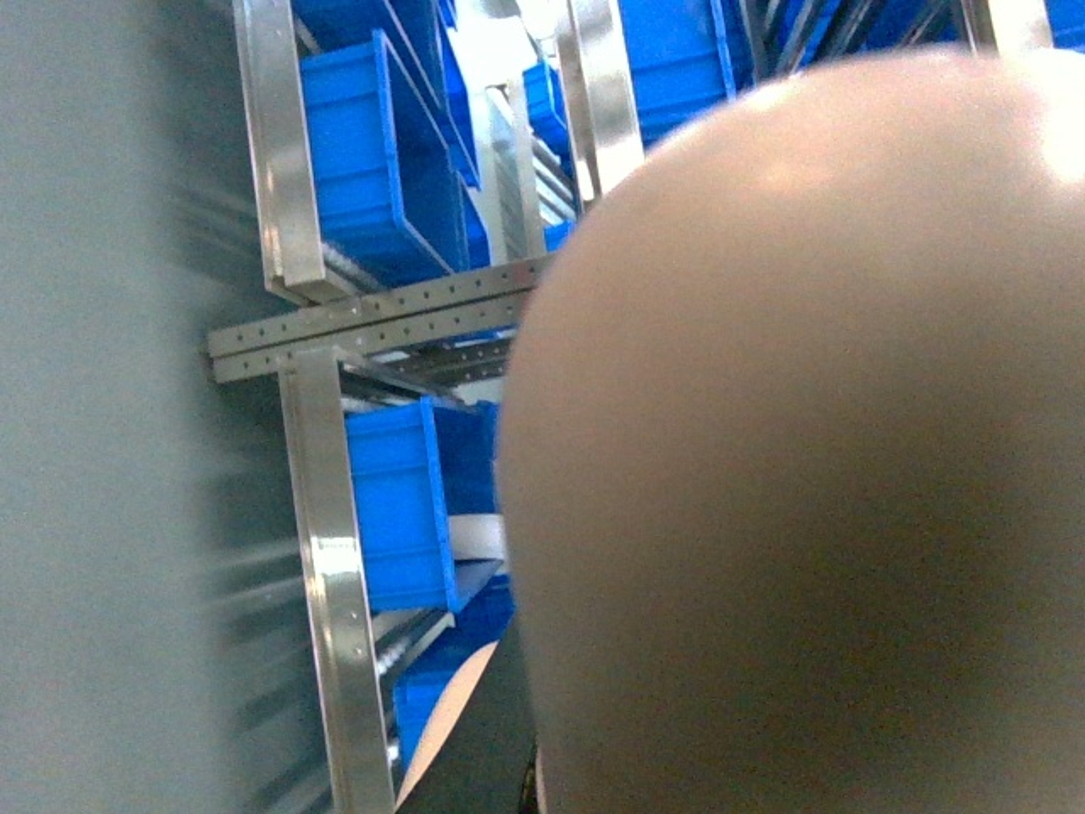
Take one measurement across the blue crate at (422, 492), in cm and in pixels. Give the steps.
True span ≈ 32.8 cm
Edge pixels: (420, 401), (425, 606)
Span in the image = √((425 − 420)² + (606 − 401)²) = 205 px
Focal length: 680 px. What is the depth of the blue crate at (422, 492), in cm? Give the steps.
Distance from the camera = focal length × true span / span in the image = 680 × 32.8 / 205 = 108.8 cm
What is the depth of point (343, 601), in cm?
108.0
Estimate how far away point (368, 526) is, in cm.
110.2
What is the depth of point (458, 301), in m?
1.195
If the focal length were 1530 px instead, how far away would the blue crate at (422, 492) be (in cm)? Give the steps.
Distance from the camera = focal length × true span / span in the image = 1530 × 32.8 / 205 = 244.8 cm
